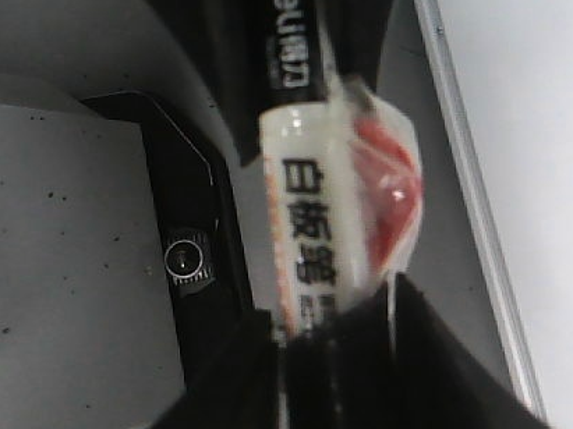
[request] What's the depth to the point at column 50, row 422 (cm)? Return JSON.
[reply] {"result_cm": 57.6}
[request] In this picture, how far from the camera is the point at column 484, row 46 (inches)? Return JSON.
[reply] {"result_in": 14.8}
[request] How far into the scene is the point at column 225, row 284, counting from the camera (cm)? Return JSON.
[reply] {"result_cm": 87.4}
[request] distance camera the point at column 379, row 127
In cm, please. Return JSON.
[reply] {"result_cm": 12.0}
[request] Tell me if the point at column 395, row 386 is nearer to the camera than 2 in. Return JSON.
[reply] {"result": false}
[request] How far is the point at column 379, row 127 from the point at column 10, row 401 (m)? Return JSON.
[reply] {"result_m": 0.496}
